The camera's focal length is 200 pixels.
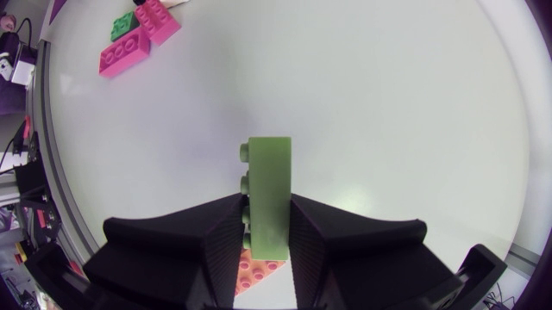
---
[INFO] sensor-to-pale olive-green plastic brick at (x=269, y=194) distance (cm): 10.1
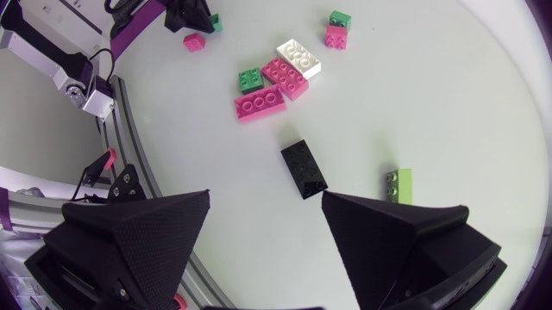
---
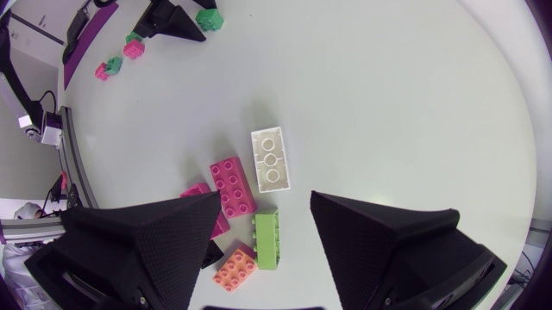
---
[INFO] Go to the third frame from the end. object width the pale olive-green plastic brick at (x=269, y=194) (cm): 2.2
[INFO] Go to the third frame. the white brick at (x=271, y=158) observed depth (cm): 19.8
